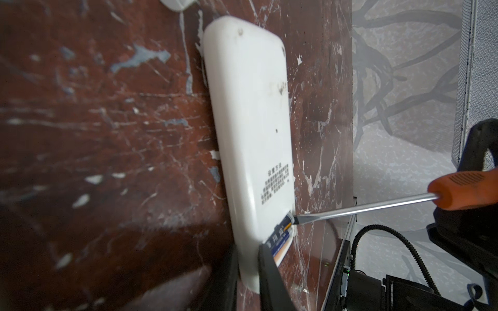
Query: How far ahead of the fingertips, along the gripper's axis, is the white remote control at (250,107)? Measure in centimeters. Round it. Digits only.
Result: 2
